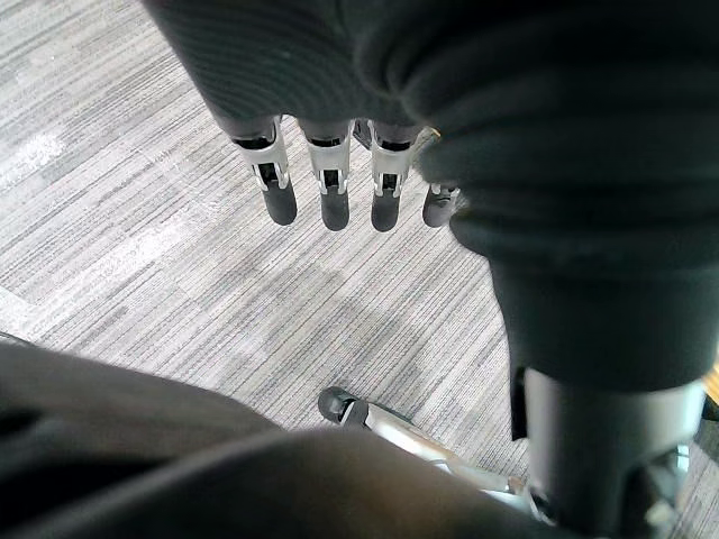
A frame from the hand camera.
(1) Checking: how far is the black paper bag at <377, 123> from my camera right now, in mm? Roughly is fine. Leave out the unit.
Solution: can't see any black paper bag
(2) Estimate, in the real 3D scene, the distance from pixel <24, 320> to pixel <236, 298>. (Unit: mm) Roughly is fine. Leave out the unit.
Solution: 348
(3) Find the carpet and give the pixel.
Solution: <169, 270>
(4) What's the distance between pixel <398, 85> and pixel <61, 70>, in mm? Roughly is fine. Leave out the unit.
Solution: 955
